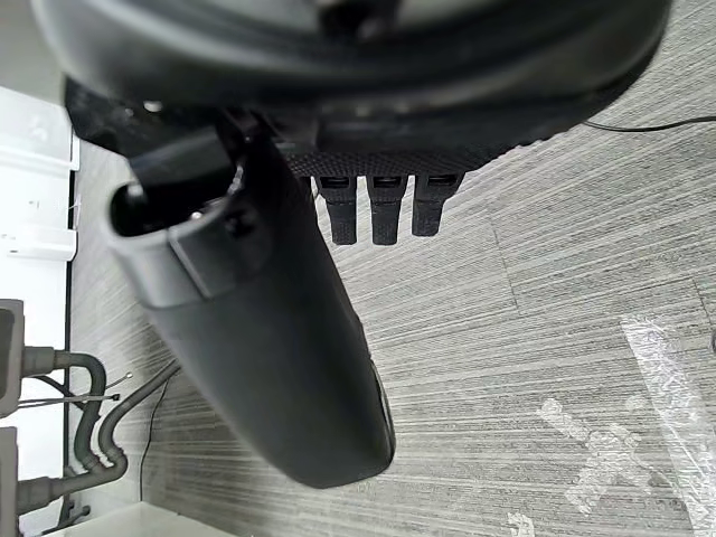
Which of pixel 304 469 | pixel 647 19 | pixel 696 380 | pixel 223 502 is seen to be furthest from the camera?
pixel 223 502

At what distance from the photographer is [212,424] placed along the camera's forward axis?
4.178 feet

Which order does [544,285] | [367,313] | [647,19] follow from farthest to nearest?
[367,313], [544,285], [647,19]

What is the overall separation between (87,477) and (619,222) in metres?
1.398

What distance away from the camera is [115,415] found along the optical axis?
1017 millimetres

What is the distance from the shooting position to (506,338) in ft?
2.032

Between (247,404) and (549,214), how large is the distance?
0.632 meters

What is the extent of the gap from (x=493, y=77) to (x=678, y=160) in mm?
621

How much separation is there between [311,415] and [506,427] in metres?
0.662

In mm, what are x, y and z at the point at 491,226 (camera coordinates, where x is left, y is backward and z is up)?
(-242, -641, 92)

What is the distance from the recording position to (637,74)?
52 mm

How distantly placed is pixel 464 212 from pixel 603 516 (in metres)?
0.552

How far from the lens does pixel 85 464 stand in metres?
0.939

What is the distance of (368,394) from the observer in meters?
0.072

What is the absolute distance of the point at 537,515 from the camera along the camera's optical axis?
57.1 centimetres

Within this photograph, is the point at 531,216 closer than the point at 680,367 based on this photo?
No

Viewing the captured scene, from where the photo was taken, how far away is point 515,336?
60.9cm

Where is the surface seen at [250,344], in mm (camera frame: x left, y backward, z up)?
(18, -52, -11)

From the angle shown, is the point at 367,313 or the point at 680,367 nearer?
the point at 680,367

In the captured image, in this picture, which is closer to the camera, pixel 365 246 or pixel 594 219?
pixel 594 219

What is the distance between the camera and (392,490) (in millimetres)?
757

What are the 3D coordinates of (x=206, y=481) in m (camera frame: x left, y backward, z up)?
(0.601, -1.277, -0.785)

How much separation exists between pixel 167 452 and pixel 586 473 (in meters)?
1.654
